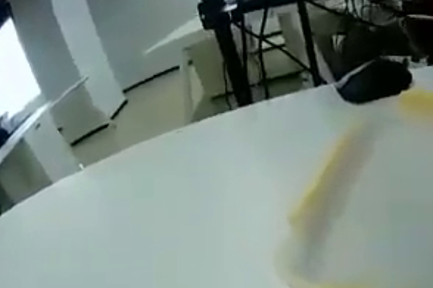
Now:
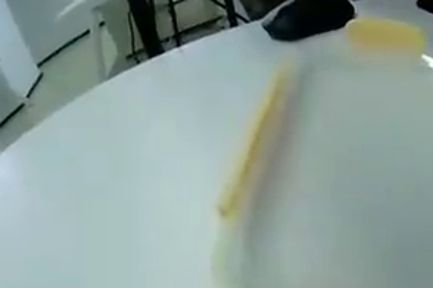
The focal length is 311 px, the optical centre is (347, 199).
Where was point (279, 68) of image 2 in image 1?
[345, 124]
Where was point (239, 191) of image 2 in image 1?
[305, 210]
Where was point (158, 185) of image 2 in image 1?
[244, 200]
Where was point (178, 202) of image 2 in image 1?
[259, 212]
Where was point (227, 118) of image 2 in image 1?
[303, 159]
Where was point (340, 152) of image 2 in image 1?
[384, 190]
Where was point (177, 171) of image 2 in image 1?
[260, 192]
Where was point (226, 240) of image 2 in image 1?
[290, 241]
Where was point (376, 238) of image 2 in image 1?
[398, 250]
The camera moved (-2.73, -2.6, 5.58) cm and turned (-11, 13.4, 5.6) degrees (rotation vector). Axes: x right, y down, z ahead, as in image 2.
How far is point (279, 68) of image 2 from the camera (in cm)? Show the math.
Same point in image 1: (345, 124)
Lens distortion: too large to triangulate
Depth ≈ 24.0 cm
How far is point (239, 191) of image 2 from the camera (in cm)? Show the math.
Same point in image 1: (305, 210)
Lens distortion: too large to triangulate
Depth ≈ 16.7 cm
